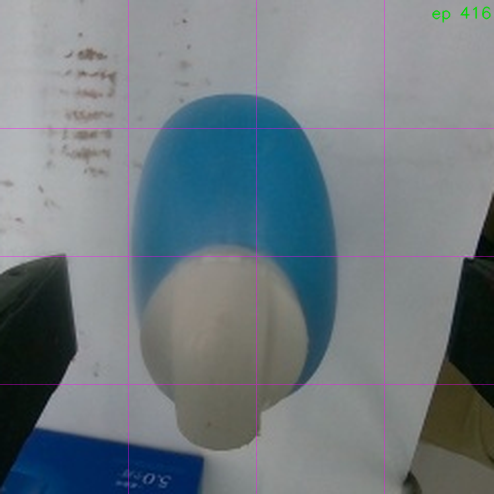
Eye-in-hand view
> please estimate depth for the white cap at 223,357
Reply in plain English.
7.3 cm from the camera.
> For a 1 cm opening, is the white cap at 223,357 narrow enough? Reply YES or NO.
NO
